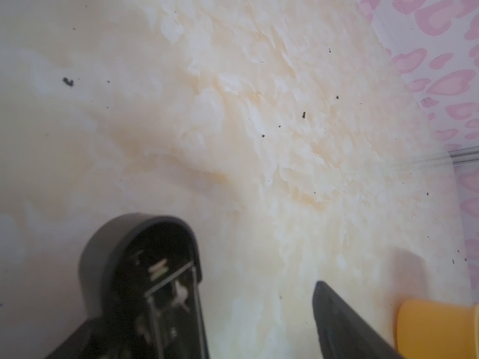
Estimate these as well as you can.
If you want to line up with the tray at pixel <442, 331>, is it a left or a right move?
The tray at pixel <442, 331>? right.
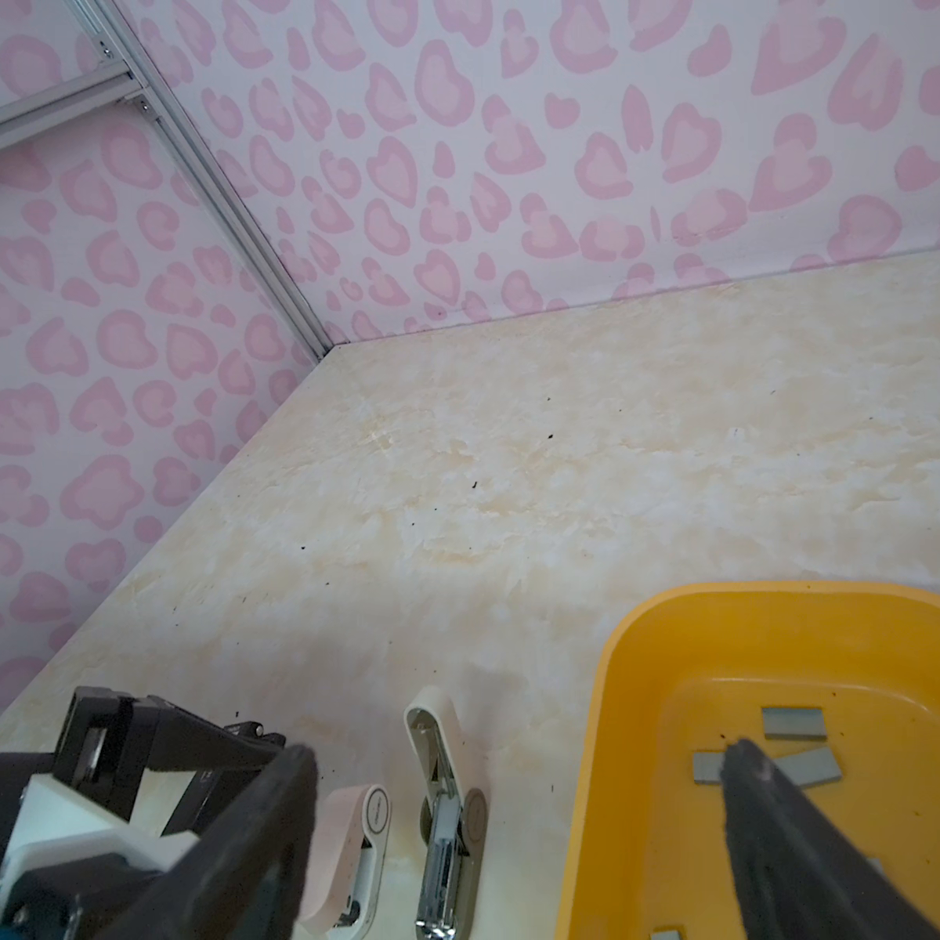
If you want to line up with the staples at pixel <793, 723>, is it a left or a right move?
The staples at pixel <793, 723>? right.
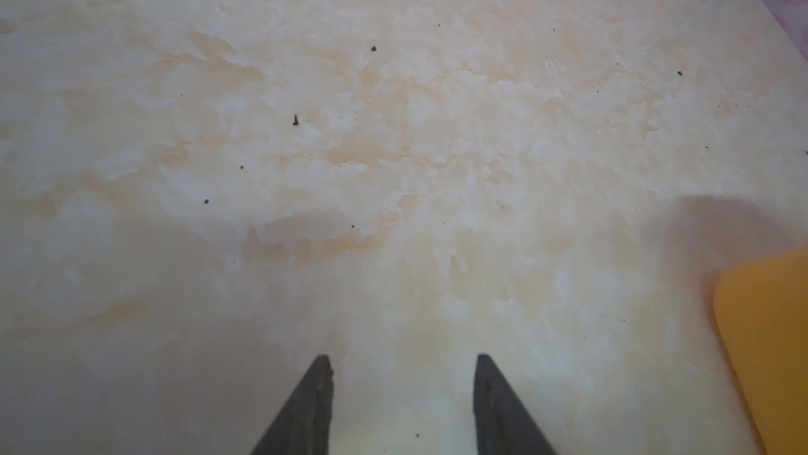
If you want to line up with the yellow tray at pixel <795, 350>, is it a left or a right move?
The yellow tray at pixel <795, 350>? right.
